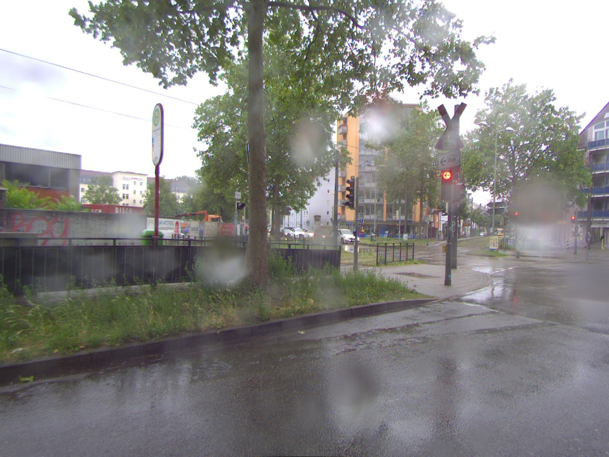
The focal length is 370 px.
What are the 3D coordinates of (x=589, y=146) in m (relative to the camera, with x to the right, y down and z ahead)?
(35.15, -9.78, 46.42)

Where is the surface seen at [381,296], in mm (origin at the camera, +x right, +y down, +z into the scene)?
(1641, 1378, 7916)

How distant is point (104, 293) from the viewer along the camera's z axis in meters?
5.38

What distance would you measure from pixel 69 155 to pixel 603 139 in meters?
54.8

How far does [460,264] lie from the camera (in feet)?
54.3

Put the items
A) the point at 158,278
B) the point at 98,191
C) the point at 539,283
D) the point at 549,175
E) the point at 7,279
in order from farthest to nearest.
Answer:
the point at 98,191 > the point at 549,175 > the point at 539,283 > the point at 158,278 > the point at 7,279

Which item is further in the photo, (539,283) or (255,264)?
(539,283)

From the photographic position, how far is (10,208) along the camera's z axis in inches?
553

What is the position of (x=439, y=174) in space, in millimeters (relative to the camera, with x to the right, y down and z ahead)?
(3866, -1468, 10727)

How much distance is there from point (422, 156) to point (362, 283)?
14.5 ft

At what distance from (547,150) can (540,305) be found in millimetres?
34165

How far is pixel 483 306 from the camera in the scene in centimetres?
746

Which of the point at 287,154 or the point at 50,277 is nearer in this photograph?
the point at 50,277

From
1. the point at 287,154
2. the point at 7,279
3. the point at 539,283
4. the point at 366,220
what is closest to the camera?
the point at 7,279

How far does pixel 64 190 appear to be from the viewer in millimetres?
20449

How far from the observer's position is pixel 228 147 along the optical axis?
94.6 ft

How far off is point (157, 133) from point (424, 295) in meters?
6.34

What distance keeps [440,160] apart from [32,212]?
49.7ft

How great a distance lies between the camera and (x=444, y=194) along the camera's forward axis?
10.6m

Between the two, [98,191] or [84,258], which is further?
[98,191]

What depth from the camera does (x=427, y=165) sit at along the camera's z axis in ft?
35.8

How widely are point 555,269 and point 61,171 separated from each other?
25790 mm

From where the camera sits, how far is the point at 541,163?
3447cm
